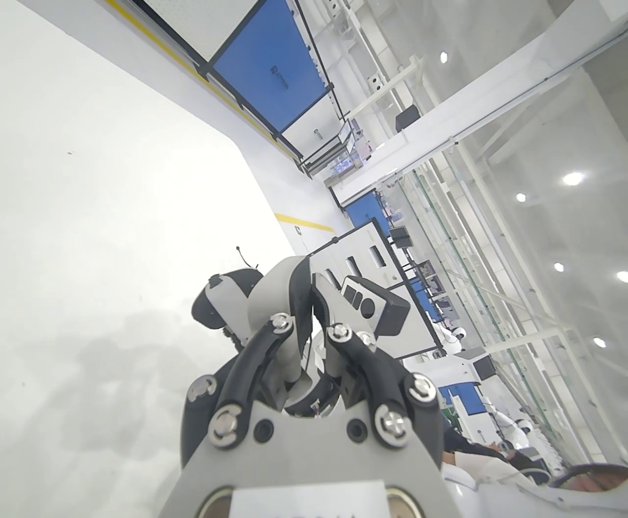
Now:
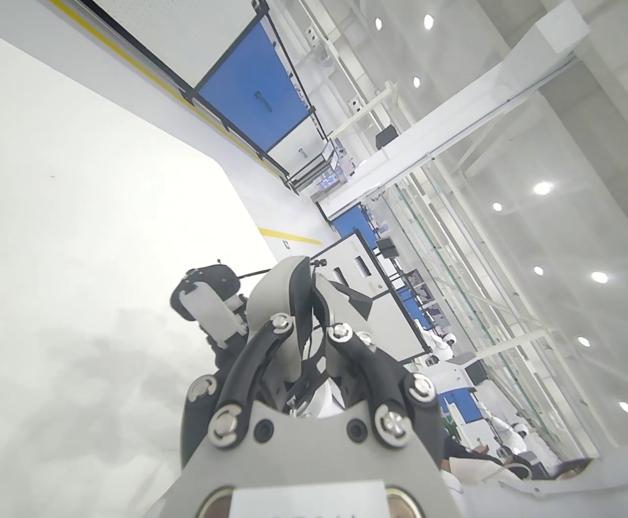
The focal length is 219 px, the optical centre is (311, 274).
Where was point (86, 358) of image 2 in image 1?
[107, 349]
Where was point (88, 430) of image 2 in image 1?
[110, 424]
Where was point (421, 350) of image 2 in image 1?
[431, 343]
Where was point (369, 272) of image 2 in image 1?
[384, 263]
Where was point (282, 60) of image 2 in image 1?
[301, 31]
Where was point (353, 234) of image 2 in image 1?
[370, 222]
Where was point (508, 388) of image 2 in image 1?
[514, 384]
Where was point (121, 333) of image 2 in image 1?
[142, 323]
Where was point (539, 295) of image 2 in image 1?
[556, 292]
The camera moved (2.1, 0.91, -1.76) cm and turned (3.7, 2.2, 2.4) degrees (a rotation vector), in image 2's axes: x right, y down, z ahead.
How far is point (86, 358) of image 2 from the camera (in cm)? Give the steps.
Match in image 1: (107, 349)
Lens distortion: small
With the camera's turn undone = (107, 349) rotated by (-3.7, -2.2, -2.4) degrees = (89, 378)
Shift in y = 378 - 358 = 20 px
Pixels from centre = 378 - 274 = 104 px
Depth = (focal length × move down - pixels from centre × move ahead) / shift = (219 × 0.91 - 104 × (-1.76)) / 20 = (199.29 - (-183.04)) / 20 = 382.33 / 20 = 19.1 cm
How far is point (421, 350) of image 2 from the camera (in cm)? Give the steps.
Match in image 1: (431, 343)
Lens distortion: small
With the camera's turn undone = (431, 343) rotated by (-3.7, -2.2, -2.4) degrees = (426, 352)
Shift in x = 426 - 421 = 5 px, too small to triangulate
Depth by eye ≈ 105.1 cm
